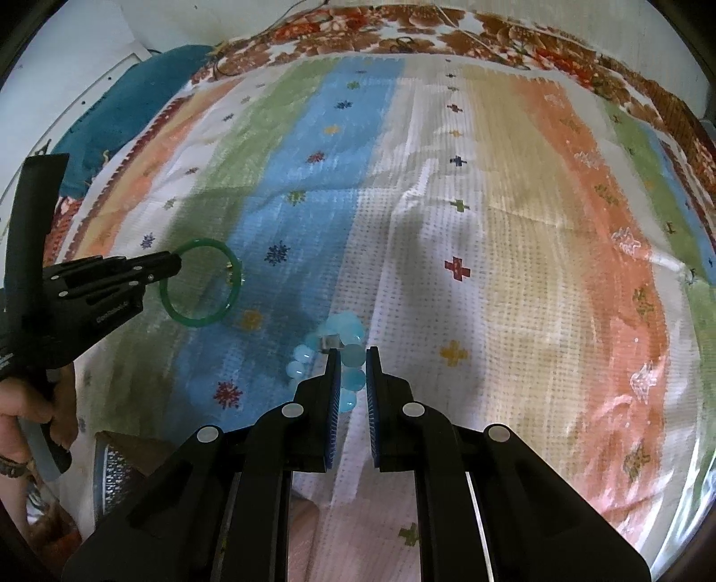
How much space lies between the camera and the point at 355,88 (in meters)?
0.32

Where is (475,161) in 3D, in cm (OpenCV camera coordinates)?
(11.1, -12.3, 22.1)

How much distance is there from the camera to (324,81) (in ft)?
1.12

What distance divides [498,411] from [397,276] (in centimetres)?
11.1

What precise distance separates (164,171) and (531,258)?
1.549ft

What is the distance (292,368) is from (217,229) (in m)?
0.17

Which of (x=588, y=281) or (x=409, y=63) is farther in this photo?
(x=409, y=63)

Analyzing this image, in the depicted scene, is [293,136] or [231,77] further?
[231,77]

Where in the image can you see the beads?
(351, 380)

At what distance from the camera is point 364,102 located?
295 millimetres

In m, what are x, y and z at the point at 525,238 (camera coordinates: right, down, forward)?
(0.129, -0.041, 0.180)

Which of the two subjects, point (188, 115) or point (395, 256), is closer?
point (395, 256)

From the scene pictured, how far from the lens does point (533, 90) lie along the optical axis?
0.963ft

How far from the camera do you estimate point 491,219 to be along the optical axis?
19.2 centimetres

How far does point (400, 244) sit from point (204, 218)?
0.669 feet

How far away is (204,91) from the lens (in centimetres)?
45.8

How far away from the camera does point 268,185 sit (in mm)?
252

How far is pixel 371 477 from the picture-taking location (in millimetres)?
134
